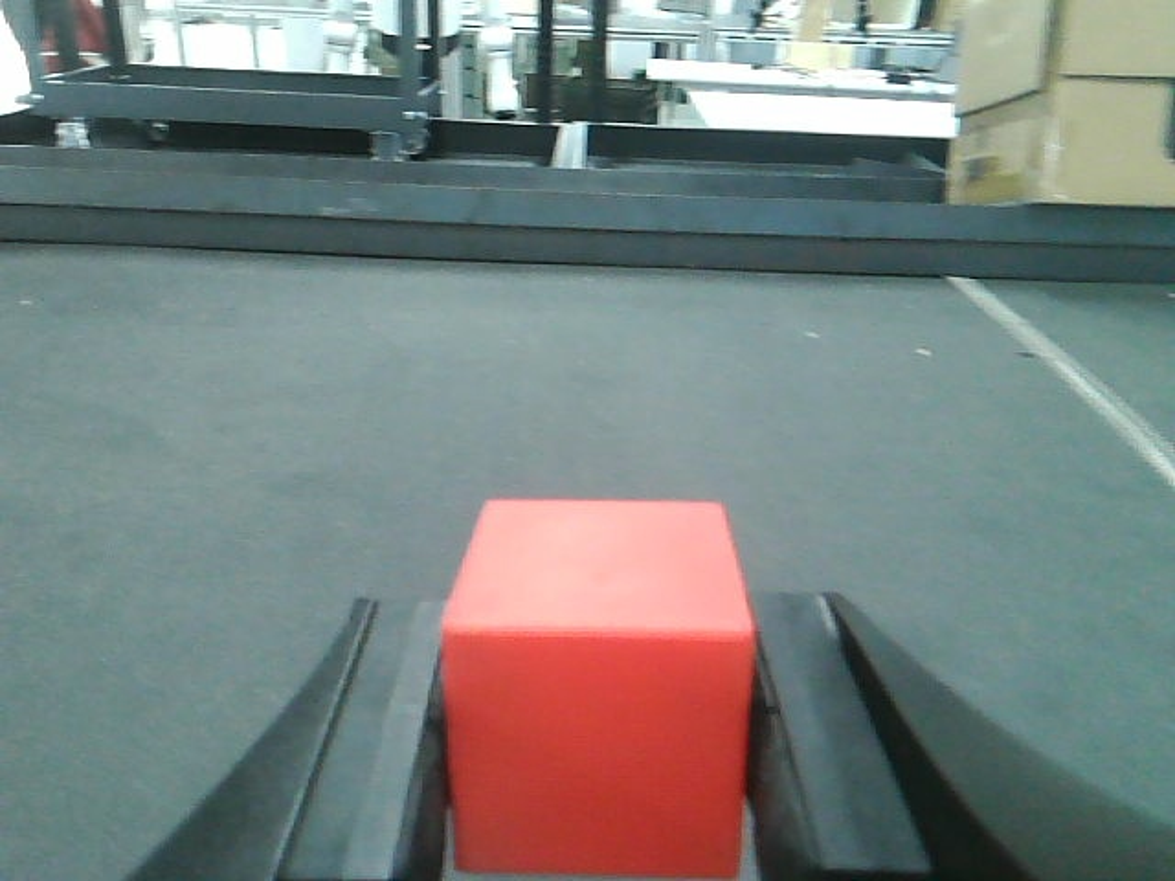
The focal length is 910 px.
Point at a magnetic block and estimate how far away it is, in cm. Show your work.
Pixel: (601, 696)
Endpoints: (442, 684), (754, 690)
Size in the image = sqrt((754 - 442)^2 + (690 - 684)^2) = 312 px
True size: about 3.3 cm
Distance = focal length * true size / size in the image = 910 * 3.3 / 312 = 9.6 cm
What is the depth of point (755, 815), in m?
0.097
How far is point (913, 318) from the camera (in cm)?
87.2
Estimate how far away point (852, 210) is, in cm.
95.3
